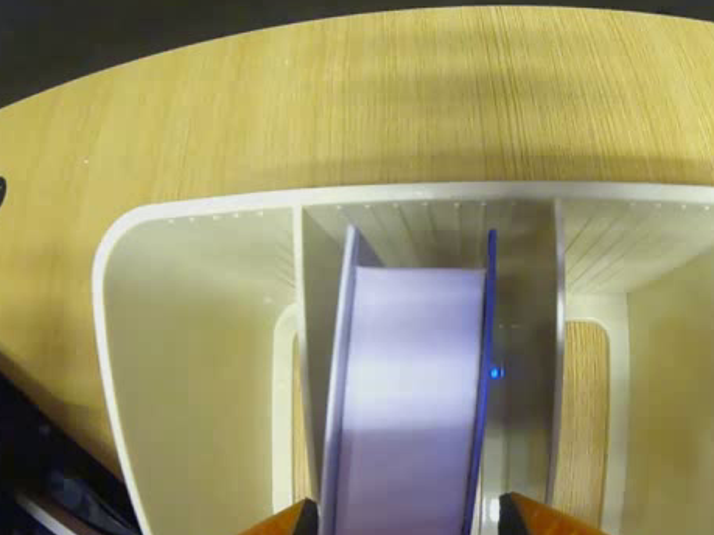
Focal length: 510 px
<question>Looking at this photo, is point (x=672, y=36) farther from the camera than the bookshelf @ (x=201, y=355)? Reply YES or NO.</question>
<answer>YES</answer>
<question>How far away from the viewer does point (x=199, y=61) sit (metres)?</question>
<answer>0.426 m</answer>
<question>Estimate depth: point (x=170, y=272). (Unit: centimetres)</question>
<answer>21.8 cm</answer>
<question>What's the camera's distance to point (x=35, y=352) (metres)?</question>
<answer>0.404 m</answer>
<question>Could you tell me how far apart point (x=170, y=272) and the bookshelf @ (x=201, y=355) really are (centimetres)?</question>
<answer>6.2 cm</answer>
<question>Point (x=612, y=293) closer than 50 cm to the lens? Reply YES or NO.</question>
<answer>YES</answer>
